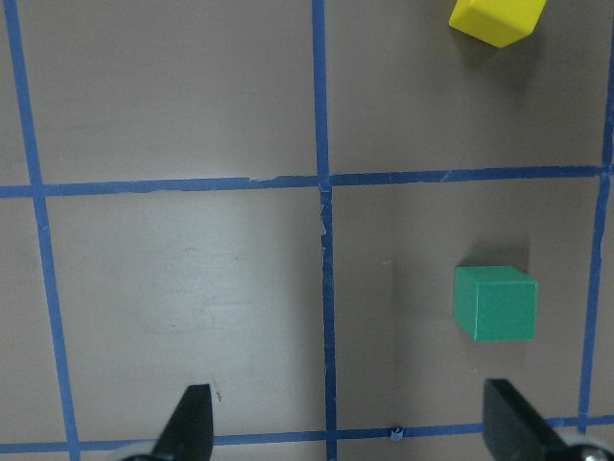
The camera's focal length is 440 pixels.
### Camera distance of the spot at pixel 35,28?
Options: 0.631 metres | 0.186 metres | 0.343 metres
0.343 metres

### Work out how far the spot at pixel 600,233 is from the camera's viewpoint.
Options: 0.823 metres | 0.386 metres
0.386 metres

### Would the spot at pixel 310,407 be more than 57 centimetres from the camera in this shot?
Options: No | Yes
No

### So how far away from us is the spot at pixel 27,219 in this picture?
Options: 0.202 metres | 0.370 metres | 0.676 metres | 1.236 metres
0.370 metres

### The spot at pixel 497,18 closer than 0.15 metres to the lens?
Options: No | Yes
No

